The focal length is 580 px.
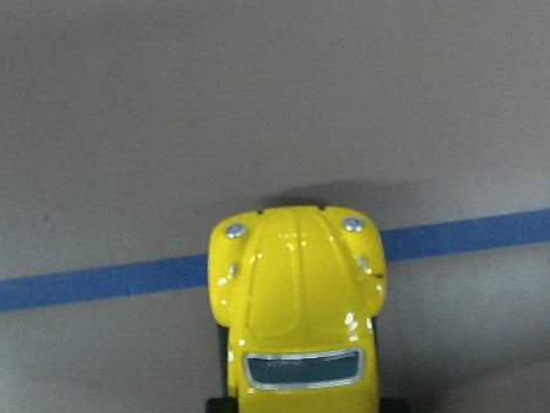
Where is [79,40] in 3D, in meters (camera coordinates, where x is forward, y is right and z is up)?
(0.182, -0.062, 0.052)

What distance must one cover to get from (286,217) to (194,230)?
42 mm

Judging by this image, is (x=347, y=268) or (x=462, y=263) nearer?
(x=347, y=268)

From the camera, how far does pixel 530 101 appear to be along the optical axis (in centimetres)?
18.2

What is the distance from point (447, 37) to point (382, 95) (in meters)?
0.027

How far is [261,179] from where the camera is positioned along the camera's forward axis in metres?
0.183

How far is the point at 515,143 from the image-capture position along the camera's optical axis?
18.3cm

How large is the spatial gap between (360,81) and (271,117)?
0.098 feet

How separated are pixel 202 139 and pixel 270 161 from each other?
0.023 m

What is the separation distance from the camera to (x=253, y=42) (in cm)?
18.2

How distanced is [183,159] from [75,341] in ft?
0.225

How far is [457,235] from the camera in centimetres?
18.4

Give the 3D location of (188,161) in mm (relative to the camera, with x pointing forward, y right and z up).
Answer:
(183, -28, 14)

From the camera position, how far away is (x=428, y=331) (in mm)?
185

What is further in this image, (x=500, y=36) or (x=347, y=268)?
(x=500, y=36)

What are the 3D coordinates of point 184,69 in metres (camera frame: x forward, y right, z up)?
(0.182, -0.028, 0.043)

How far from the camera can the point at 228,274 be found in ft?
0.498

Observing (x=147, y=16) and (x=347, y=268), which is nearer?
(x=347, y=268)

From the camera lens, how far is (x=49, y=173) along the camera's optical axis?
184 mm

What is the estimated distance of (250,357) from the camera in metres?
0.142

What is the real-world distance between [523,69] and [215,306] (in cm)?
12.0
